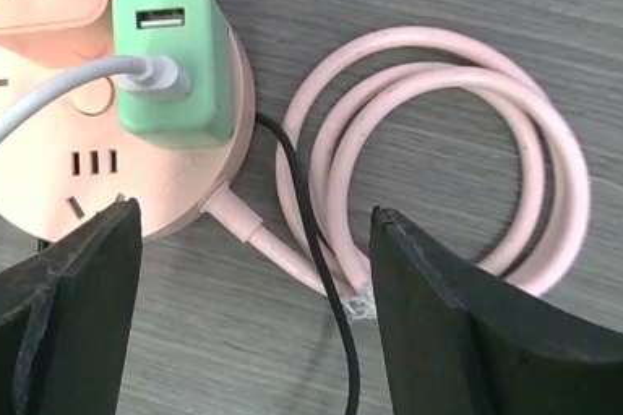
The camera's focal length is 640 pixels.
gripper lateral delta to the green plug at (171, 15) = Left: 2.1 cm.
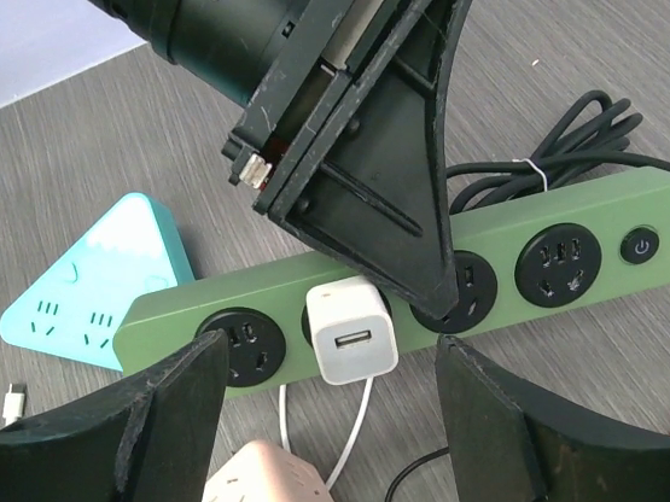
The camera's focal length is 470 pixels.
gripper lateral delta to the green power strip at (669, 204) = Right: 13.5 cm.
